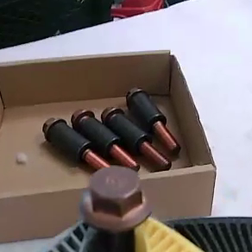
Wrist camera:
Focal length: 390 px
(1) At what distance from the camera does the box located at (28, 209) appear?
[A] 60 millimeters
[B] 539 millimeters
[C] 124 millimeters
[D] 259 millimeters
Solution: [D] 259 millimeters
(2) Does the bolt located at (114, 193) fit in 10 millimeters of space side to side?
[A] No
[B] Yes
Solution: [A] No
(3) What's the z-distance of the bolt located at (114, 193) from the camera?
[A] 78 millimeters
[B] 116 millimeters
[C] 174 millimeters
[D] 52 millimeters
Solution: [B] 116 millimeters
